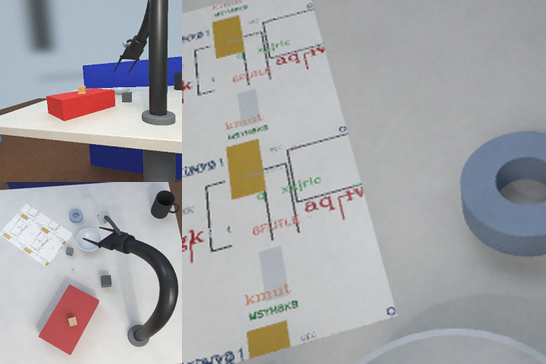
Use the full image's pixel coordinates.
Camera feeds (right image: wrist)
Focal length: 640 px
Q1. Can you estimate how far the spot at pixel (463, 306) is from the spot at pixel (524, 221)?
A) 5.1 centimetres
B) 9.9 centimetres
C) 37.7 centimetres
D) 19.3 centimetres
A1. A

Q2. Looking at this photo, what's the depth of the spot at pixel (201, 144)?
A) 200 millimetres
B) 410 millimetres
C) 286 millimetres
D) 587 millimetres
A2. B

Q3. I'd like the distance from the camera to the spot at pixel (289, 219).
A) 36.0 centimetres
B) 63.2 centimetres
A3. A

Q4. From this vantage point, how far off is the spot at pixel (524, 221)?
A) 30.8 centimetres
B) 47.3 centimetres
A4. A

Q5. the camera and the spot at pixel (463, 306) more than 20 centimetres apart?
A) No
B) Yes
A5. B

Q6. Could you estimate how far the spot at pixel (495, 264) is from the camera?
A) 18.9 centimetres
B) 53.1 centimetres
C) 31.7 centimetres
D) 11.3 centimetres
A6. C

